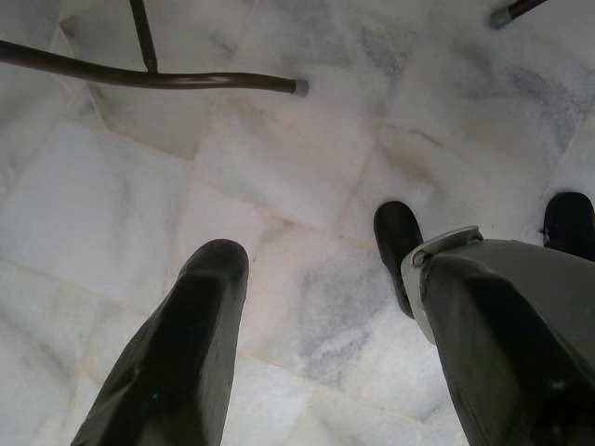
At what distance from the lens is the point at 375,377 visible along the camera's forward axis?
62.5 centimetres

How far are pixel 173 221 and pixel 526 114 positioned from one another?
594 millimetres

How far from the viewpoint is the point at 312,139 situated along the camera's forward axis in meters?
0.615

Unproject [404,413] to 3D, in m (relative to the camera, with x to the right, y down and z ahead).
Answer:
(0.172, 0.316, 0.624)

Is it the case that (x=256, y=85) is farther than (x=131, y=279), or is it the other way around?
(x=131, y=279)

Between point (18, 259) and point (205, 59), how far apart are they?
48.0cm

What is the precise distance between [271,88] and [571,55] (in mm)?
460

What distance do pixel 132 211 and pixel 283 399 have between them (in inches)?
16.14

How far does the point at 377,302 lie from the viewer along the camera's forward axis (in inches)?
24.35

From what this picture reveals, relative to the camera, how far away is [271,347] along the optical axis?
0.638 meters

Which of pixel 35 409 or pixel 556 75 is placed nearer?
pixel 556 75

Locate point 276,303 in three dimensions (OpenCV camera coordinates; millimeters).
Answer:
(-41, 136, 633)

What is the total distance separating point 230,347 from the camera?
0.266ft

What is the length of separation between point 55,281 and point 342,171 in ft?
1.752

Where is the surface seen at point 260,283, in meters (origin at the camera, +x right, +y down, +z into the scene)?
(-0.067, 0.103, 0.633)

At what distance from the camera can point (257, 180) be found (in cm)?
62.4

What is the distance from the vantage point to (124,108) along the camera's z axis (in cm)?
63.6

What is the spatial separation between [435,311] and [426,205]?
53.8cm

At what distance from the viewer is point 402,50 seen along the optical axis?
0.597m

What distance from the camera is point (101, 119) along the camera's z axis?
0.643 m
